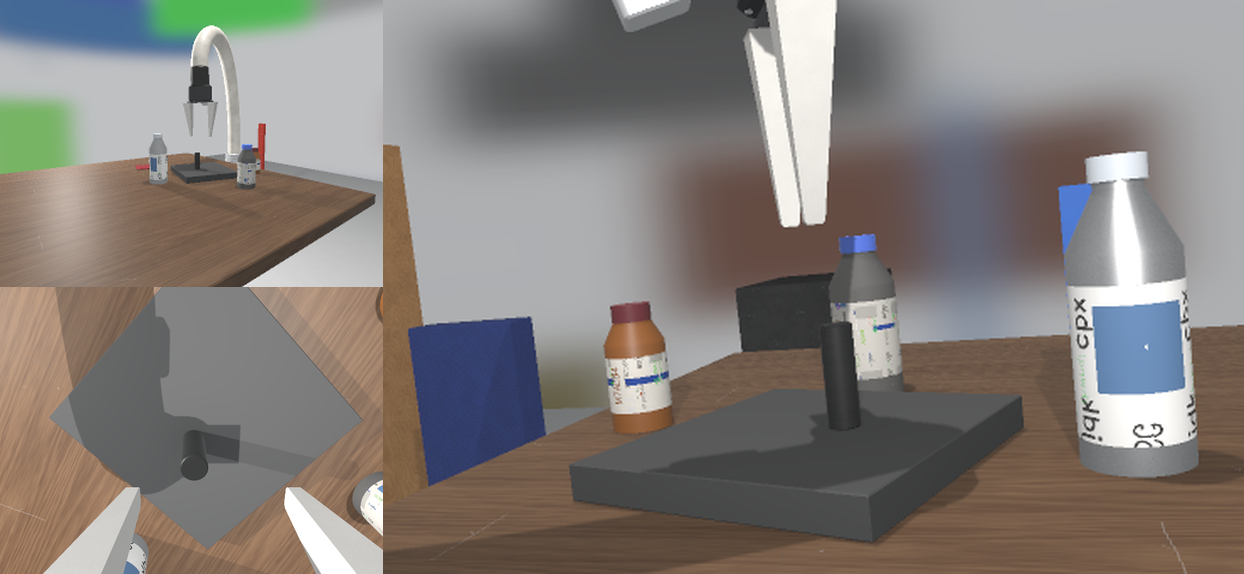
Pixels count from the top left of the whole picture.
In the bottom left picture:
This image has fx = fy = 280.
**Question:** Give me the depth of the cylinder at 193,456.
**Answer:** 7.5 in

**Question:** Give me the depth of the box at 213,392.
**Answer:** 9.4 in

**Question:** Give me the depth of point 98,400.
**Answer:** 9.4 in

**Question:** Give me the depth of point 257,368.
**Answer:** 9.2 in

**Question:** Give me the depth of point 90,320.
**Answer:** 9.5 in

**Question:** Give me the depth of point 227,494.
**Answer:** 10.5 in

